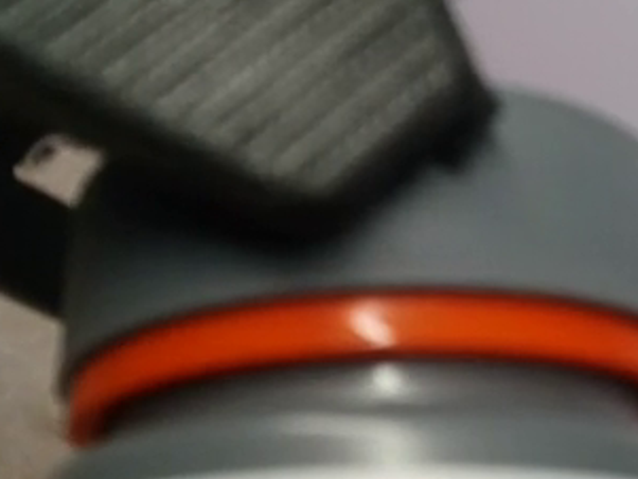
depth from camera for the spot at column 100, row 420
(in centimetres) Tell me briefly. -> 7.4cm or so.
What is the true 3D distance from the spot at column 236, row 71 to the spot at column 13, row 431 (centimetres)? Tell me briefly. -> It comes to 49.3cm.
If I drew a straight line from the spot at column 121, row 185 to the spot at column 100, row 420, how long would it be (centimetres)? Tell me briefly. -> Around 1.6cm, point to point.
